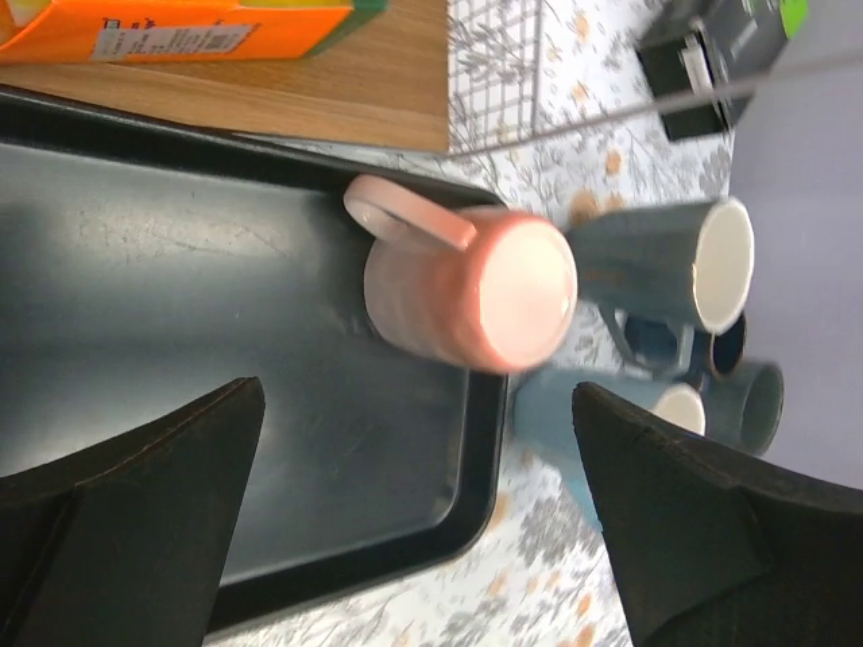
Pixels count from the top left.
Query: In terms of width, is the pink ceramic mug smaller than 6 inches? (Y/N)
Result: Y.
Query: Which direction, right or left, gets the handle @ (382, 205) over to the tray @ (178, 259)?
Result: Left.
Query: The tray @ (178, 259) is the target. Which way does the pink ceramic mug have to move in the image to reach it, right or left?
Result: Left.
